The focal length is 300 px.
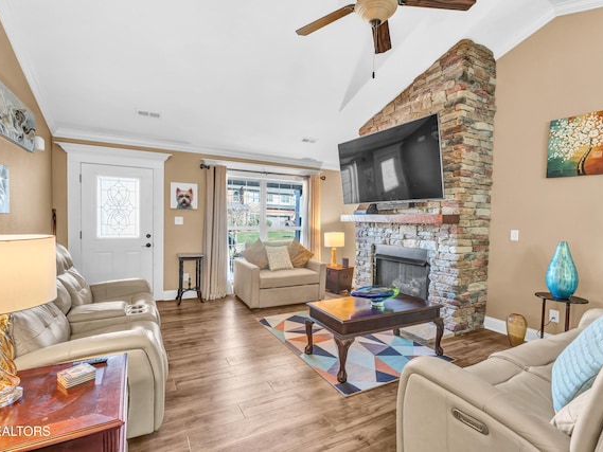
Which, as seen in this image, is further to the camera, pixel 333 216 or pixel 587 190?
pixel 333 216

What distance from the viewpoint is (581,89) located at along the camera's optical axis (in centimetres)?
291

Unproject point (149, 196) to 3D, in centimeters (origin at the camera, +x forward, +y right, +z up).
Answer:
(440, -223, 43)

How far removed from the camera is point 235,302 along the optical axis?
458 centimetres

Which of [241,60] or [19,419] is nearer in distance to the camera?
[19,419]

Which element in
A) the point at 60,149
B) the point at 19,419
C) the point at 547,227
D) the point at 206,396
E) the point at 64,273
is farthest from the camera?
the point at 60,149

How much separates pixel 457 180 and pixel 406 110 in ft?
3.97

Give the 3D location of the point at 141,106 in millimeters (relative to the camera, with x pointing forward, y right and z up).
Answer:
(3520, -1883, 1404)

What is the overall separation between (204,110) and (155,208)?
5.44ft

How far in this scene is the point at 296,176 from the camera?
5.60 metres

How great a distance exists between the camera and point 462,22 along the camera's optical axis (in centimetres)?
303

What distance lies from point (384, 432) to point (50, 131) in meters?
4.76

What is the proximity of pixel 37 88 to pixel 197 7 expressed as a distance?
71.6 inches

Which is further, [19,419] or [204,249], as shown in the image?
[204,249]

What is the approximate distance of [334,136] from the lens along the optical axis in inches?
189

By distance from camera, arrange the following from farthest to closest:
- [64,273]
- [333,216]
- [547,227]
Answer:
[333,216] > [547,227] > [64,273]

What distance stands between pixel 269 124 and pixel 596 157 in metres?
3.46

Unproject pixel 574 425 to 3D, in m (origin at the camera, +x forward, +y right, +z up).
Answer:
(1.00, 0.87, -0.64)

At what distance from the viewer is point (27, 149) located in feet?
8.34

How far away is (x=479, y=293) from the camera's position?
3.58m

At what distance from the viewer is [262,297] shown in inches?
164

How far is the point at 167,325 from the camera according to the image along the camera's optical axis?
3495mm

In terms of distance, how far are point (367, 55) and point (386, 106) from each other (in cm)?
108
